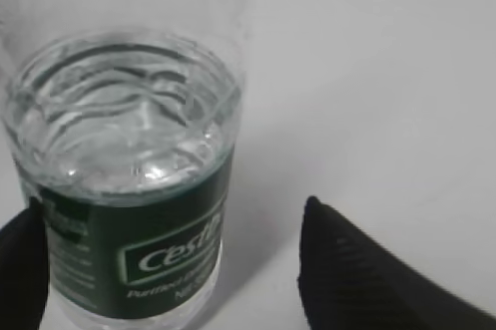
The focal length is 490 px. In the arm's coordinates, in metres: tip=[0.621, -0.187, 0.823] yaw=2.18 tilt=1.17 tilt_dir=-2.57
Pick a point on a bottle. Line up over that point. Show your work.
Bottle: pixel (112, 13)
Going straight down, the gripper lands at: (175, 237)
Error right in the image ≈ -0.031 m
Error up in the image ≈ 0.211 m
Image right, in the arm's axes = (cos(yaw), sin(yaw)) = (cos(2.18), sin(2.18)) = (-0.572, 0.820)
Image up, in the arm's axes = (-sin(yaw), cos(yaw)) = (-0.820, -0.572)
Move = error right * image right + error up * image up = -0.031 * (-0.572, 0.820) + 0.211 * (-0.820, -0.572) = (-0.155, -0.146) m
New position = tip + move = (0.621, -0.187) + (-0.155, -0.146) = (0.466, -0.333) m
Length of the move = sqrt((-0.155)^2 + (-0.146)^2) = 0.213 m
Lined up before moving (within 0.02 m)? 0.213 >= 0.02, so no
